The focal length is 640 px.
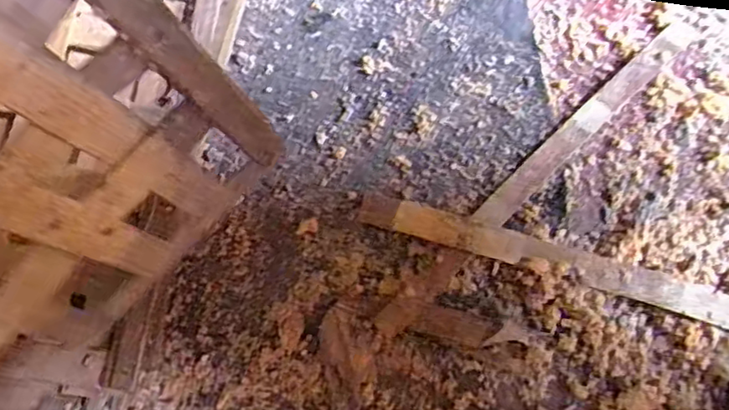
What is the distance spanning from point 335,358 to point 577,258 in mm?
241

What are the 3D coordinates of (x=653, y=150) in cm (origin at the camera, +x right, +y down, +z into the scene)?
(29.3, -5.6, 64.9)

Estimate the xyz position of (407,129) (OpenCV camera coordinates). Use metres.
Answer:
(0.042, -0.075, 0.629)

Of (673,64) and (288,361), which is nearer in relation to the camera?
(288,361)

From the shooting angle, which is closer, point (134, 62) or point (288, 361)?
point (134, 62)

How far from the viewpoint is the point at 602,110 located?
65.2cm

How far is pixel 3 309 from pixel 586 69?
57.3 centimetres

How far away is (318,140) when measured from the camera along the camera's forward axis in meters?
0.626

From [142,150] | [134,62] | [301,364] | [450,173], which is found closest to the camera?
[134,62]

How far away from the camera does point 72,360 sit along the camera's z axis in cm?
49.4

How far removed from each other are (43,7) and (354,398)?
1.267ft

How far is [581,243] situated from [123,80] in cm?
43.9

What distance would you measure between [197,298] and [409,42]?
334 millimetres

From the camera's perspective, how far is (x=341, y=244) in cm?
59.3

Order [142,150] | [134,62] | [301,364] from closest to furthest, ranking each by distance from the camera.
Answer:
[134,62] < [142,150] < [301,364]

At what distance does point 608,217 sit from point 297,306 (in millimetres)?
310

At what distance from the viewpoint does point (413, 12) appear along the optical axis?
681 mm

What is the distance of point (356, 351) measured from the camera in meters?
0.556

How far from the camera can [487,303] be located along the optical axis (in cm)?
57.2

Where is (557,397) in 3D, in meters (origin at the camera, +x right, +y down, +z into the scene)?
(0.167, 0.167, 0.554)

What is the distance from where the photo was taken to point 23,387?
47.3cm

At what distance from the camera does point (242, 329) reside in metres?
0.569

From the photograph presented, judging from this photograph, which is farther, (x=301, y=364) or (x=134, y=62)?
(x=301, y=364)
